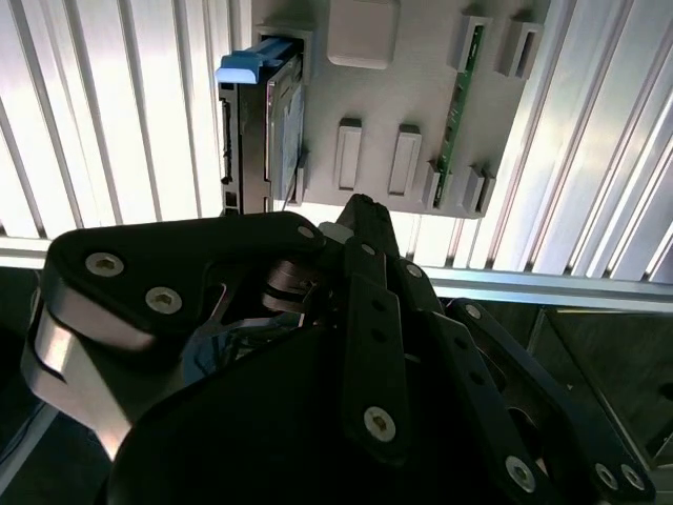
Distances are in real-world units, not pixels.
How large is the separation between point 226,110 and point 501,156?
0.795 feet

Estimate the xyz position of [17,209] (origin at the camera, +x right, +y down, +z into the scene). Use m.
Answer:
(-0.299, -0.038, 0.387)

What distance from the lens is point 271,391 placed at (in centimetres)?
7.2

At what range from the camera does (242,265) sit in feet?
0.331

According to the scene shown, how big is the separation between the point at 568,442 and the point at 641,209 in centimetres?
36.9

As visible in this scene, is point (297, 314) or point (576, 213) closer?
point (297, 314)

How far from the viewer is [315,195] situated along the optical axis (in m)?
0.362

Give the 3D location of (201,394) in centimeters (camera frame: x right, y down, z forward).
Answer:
(-2.1, 2.3, 6.6)

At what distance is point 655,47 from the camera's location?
0.303m

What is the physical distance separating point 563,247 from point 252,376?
0.396 meters

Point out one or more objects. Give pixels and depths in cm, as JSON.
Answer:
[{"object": "disk", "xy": [268, 127], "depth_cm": 19.0}, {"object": "holder", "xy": [410, 95], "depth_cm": 31.5}]

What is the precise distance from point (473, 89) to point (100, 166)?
12.56 inches

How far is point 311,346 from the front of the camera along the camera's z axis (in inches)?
3.36

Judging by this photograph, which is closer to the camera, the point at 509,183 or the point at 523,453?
the point at 523,453

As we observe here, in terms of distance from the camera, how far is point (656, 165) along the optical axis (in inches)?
13.70

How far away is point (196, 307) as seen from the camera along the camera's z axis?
7.9 centimetres

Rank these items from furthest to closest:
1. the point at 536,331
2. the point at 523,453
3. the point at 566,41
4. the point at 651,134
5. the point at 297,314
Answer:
the point at 536,331
the point at 651,134
the point at 566,41
the point at 297,314
the point at 523,453

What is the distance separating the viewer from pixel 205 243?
9.5cm
